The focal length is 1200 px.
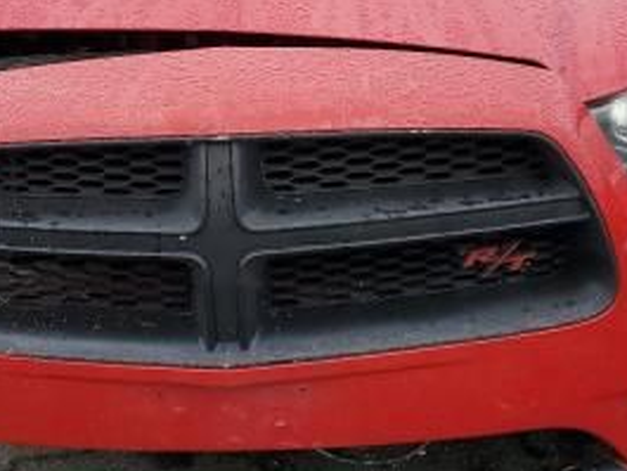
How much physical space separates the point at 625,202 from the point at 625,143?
0.10 m

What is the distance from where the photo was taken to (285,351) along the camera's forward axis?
1.72 m

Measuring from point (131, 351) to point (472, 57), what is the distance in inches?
25.8

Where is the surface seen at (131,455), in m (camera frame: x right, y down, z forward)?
(-0.38, 0.45, 2.51)

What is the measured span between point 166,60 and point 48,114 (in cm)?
19

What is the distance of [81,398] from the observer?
5.80ft

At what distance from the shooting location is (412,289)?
70.9 inches

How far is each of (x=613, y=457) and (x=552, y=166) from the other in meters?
0.48

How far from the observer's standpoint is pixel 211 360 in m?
1.72

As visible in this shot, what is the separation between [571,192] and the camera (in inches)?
68.8

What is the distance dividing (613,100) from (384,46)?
35cm

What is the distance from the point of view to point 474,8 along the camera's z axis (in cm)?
180

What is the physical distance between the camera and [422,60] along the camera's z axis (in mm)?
1721

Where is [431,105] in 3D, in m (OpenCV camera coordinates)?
(0.17, -0.18, 1.68)

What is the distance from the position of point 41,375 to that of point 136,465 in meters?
0.79

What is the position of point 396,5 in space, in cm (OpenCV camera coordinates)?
(12, -35, 178)

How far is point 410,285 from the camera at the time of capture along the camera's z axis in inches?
70.9

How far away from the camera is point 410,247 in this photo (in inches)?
69.8
